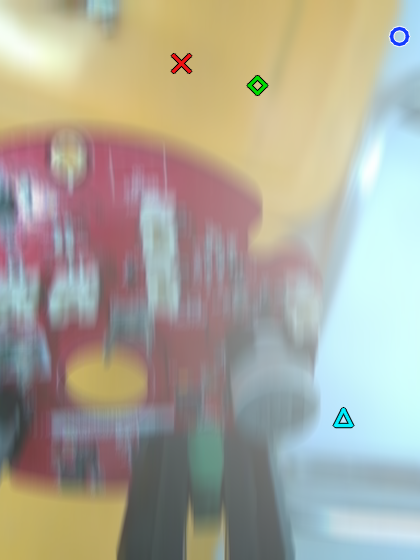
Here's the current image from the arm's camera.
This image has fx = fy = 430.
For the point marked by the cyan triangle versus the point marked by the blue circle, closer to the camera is the point marked by the blue circle.
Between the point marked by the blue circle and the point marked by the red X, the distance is 12.4cm.
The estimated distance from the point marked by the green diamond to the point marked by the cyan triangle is 20.8cm.
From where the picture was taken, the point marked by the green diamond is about 21.6cm away.
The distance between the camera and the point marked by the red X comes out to 20.6cm.
